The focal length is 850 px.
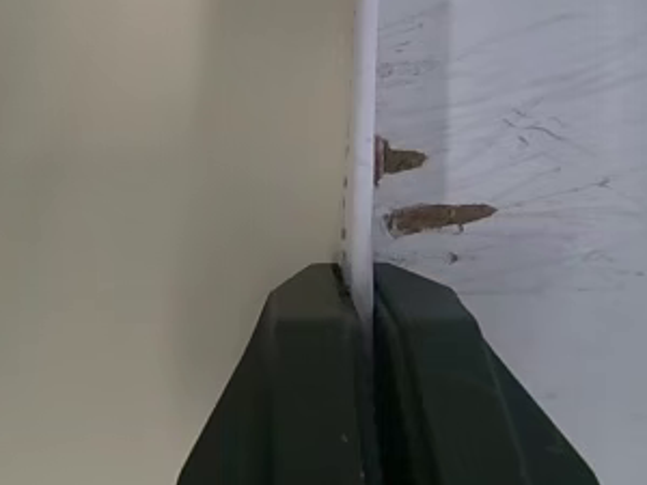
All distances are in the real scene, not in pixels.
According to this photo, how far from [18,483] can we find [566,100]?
0.273 feet

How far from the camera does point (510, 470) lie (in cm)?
6.5

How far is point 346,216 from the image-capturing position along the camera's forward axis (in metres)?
0.10

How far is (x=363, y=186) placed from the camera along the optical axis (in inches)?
3.82

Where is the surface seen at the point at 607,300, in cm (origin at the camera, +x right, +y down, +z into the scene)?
(3.4, 0.7, 10.5)

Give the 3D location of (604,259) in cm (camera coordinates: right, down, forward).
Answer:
(3.4, 0.2, 10.5)

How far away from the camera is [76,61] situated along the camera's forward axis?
10.8cm

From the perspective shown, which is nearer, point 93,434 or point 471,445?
point 471,445

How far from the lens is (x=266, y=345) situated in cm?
7.6

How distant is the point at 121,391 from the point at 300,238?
3.0 centimetres

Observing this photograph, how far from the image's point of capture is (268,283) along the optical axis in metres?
0.11

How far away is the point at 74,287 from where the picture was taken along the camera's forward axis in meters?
0.11

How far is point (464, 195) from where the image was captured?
4.20 inches

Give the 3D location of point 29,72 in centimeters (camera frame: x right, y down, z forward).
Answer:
(-3.8, -2.2, 10.7)

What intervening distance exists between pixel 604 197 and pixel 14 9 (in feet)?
0.25

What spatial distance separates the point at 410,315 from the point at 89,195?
49 millimetres

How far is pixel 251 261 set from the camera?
0.11m

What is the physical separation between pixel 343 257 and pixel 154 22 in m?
0.04

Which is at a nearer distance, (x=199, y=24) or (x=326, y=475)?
(x=326, y=475)
